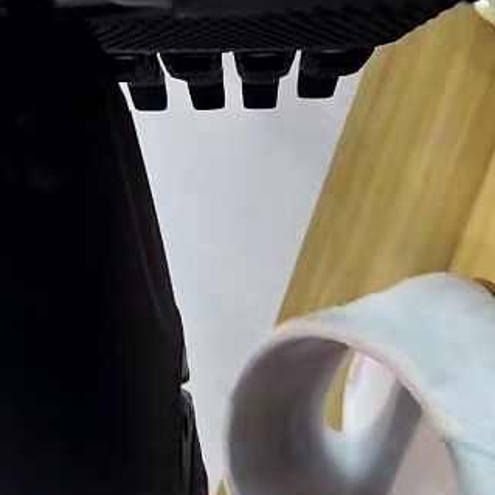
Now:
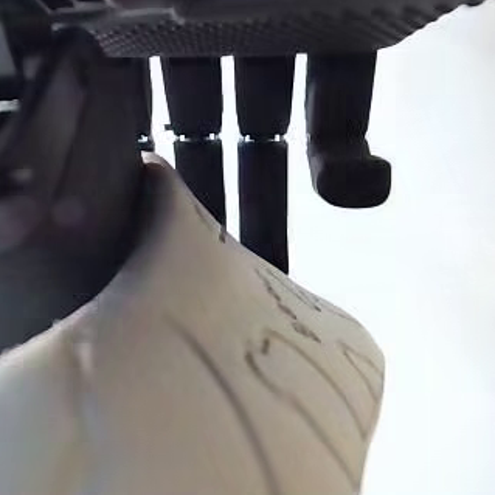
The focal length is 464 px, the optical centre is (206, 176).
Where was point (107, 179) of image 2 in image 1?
moved
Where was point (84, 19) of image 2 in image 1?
on the gripper
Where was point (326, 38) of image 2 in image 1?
on the gripper
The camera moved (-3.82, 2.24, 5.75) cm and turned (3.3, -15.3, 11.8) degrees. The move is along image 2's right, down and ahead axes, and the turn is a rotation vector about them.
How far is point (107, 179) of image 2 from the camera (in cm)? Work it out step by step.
In image 1: it moved, so can't triangulate
Estimated depth ≈ 6.4 cm
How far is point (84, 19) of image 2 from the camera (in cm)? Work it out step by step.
In image 1: it moves with the camera, so can't triangulate
Estimated depth ≈ 6.1 cm
